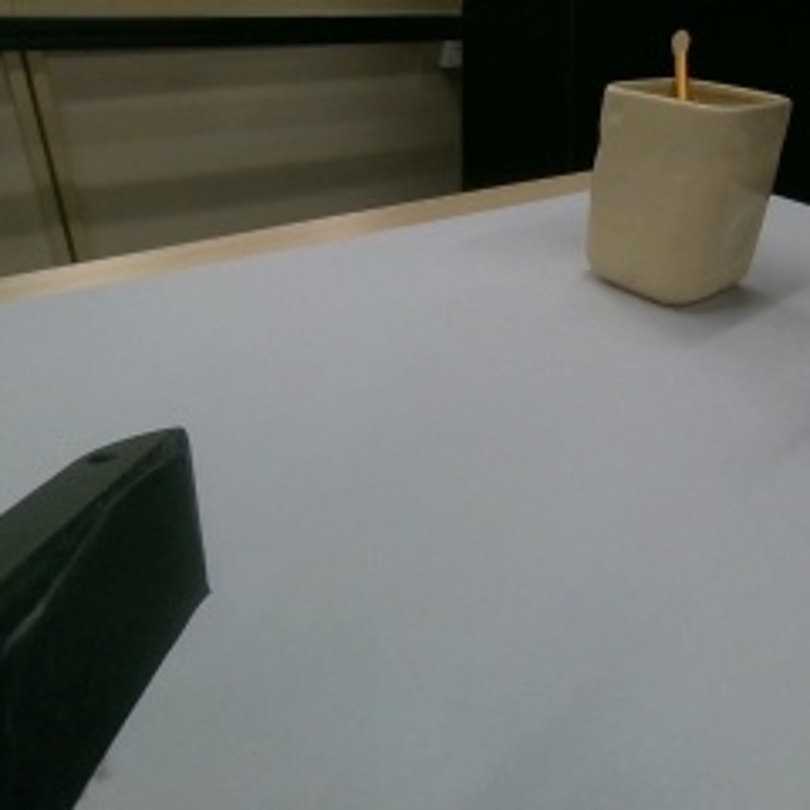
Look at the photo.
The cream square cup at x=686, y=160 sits 37.5 cm from the camera.
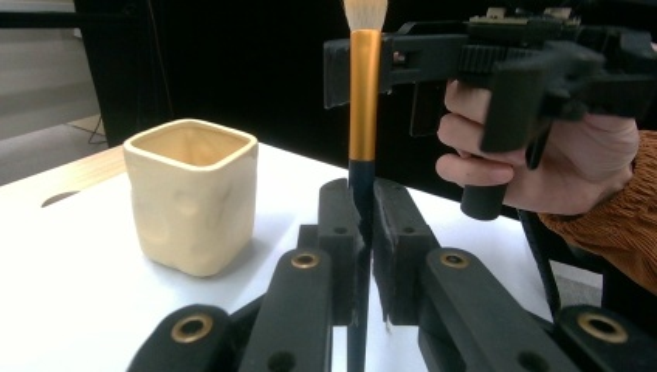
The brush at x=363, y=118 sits 8.6 cm from the camera.
